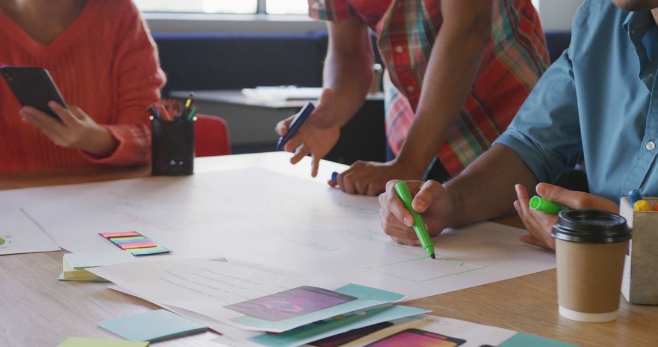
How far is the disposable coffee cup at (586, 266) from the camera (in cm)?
76.1
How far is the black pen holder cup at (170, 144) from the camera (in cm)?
164.4
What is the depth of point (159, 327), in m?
0.76
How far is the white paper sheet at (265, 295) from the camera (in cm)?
85.4
